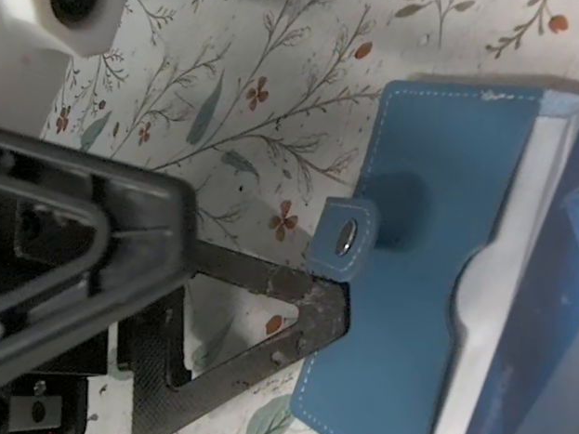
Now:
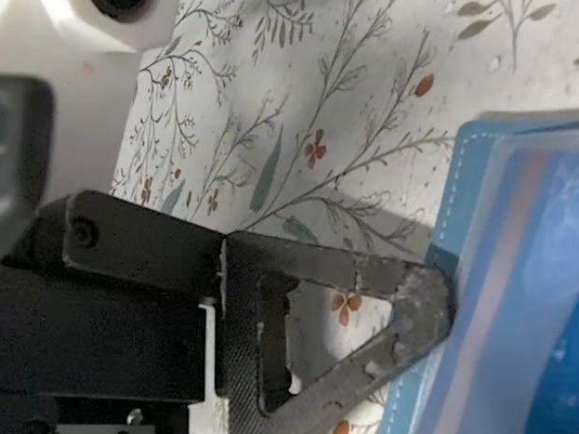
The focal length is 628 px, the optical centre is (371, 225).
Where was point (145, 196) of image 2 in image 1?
[61, 124]
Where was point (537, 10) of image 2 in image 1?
[461, 3]
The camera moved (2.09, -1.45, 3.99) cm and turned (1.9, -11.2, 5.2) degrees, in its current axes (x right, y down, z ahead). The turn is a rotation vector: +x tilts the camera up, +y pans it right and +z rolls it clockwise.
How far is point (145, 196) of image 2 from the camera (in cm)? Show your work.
In image 1: (61, 124)
Lens distortion: small, but non-square pixels can throw off triangulation
Depth by eye ~ 38.7 cm
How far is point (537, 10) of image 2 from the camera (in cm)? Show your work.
In image 1: (461, 3)
Lens distortion: small, but non-square pixels can throw off triangulation
Depth by eye ~ 15.7 cm
